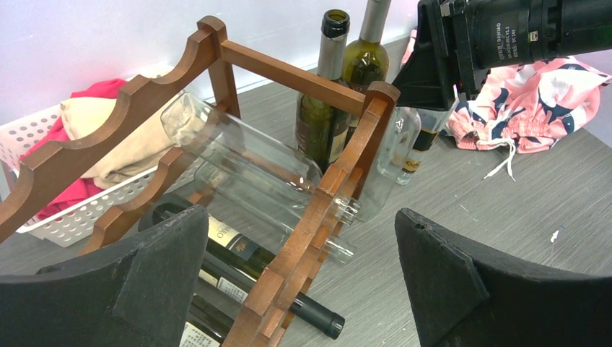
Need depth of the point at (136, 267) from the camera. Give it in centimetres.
about 8.6 centimetres
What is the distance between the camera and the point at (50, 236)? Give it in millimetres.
about 415 millimetres
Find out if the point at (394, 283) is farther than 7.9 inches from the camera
yep
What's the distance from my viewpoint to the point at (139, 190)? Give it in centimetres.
about 46.0 centimetres
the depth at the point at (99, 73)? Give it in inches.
about 20.6 inches
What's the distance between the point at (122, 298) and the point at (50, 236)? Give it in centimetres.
about 45.1 centimetres
